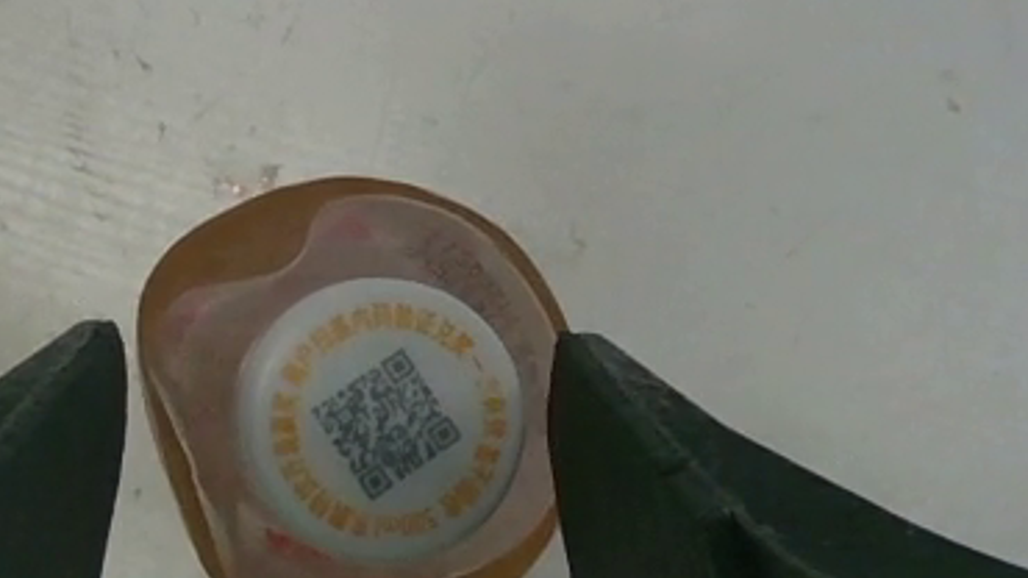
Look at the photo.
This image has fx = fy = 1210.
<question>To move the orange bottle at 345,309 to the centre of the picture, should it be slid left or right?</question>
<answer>right</answer>
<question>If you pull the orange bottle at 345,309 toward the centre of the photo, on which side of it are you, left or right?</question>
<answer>right</answer>
